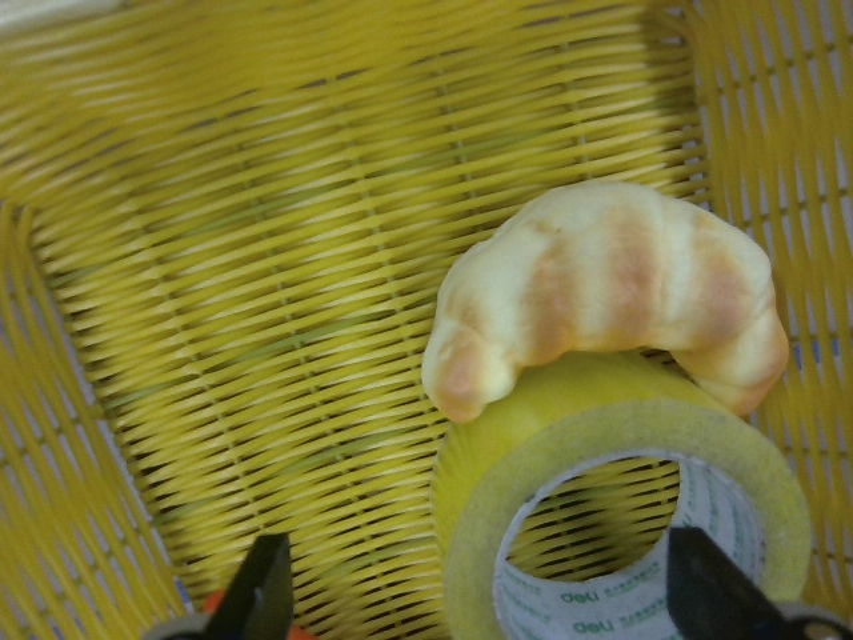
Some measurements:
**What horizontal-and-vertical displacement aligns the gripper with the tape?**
right 0.030 m and up 0.032 m

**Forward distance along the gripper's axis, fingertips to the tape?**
approximately 0.010 m

